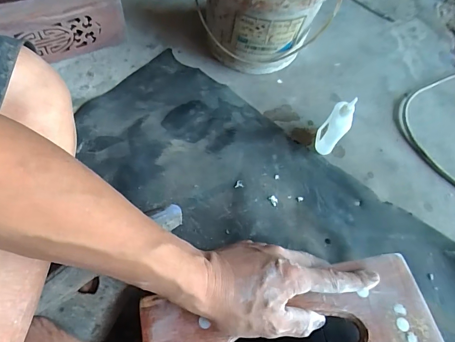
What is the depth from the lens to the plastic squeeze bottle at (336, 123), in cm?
46.6
